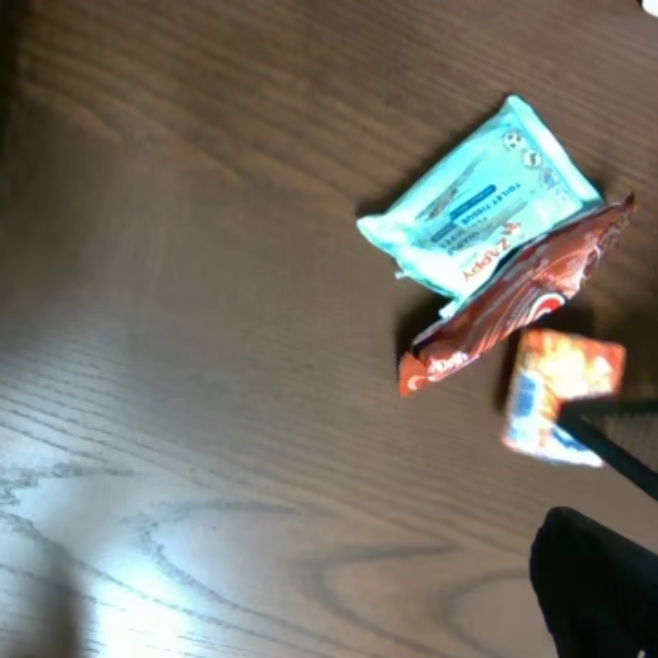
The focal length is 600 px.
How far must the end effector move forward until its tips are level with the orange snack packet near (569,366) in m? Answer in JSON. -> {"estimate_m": 0.238}
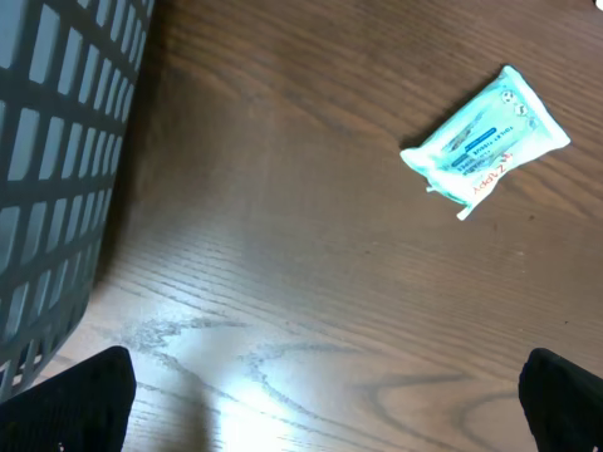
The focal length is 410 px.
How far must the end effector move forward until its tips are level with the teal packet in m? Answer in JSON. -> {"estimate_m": 0.271}
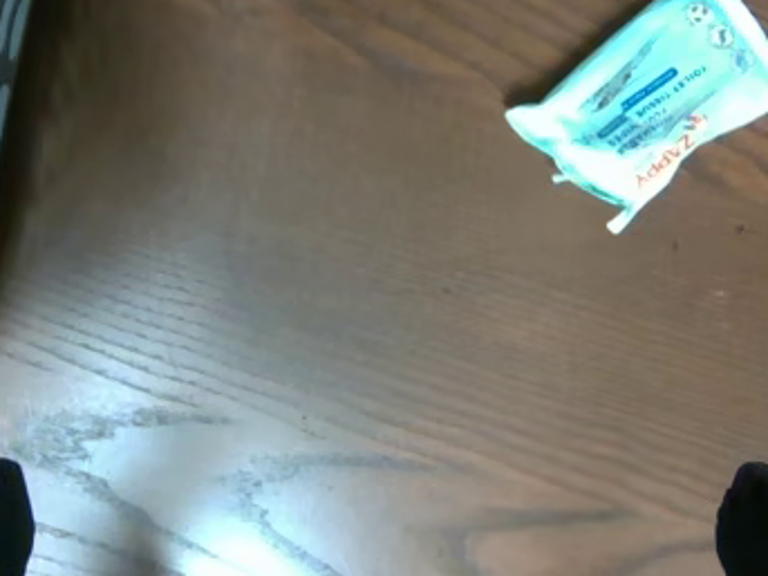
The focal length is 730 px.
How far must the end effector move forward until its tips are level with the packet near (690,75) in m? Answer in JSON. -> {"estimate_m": 0.272}
